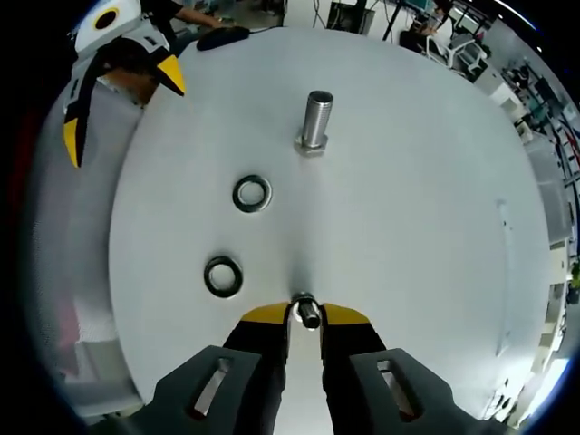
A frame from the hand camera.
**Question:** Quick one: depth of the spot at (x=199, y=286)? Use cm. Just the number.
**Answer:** 14.4

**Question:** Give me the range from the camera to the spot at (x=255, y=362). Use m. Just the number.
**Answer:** 0.051

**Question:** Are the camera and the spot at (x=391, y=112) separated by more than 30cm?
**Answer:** no

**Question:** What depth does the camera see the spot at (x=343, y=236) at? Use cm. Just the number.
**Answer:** 16.3

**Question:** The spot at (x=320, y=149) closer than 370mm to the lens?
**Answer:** yes

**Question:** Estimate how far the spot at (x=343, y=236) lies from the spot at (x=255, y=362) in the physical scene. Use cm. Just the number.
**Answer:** 12.9

